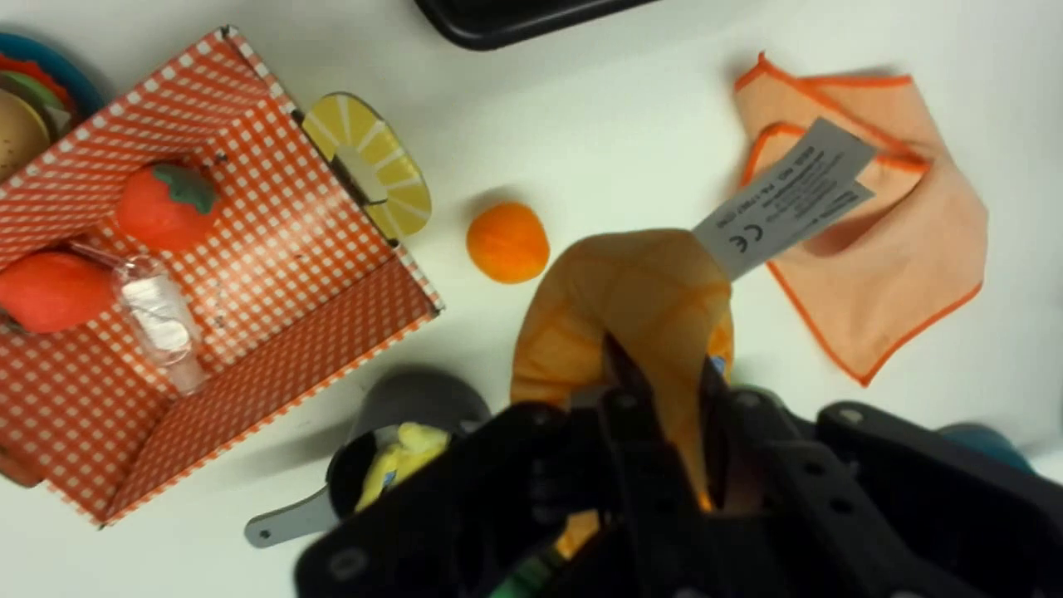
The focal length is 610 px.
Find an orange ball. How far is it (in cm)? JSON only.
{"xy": [509, 242], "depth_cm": 39.7}
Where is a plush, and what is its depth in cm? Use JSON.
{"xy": [648, 291], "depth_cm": 15.7}
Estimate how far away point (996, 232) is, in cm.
48.7
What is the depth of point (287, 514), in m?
0.421
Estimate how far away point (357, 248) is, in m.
0.424
